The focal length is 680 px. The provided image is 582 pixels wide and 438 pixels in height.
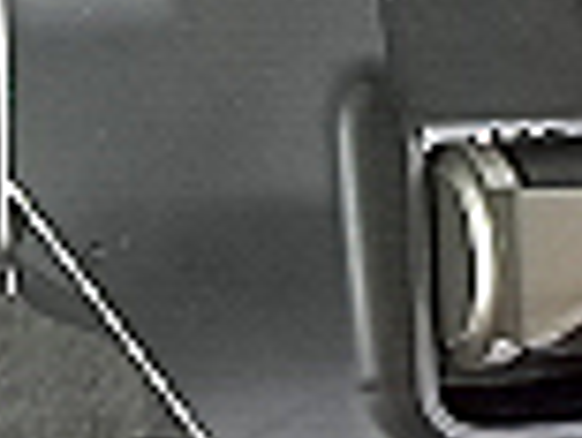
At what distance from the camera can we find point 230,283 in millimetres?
401

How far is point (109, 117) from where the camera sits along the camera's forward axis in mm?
394

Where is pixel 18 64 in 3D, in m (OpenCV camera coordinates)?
(-0.154, -0.088, 0.386)

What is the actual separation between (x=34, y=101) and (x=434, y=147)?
0.230 m

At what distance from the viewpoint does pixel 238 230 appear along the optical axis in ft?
1.325

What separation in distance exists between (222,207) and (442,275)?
133 mm

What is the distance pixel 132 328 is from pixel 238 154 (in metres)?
0.118

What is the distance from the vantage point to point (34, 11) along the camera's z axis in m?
0.389

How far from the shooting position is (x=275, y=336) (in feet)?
1.326

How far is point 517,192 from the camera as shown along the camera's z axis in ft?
1.093

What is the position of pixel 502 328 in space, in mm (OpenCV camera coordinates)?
(111, 57, 352)

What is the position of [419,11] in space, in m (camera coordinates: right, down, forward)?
(0.091, -0.146, 0.474)

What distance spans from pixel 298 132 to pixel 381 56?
0.245 ft

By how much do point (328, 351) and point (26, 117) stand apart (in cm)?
22.2

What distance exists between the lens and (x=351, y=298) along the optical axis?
41.4cm

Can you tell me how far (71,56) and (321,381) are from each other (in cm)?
24.0

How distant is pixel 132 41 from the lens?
0.399m

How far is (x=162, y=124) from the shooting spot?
399mm
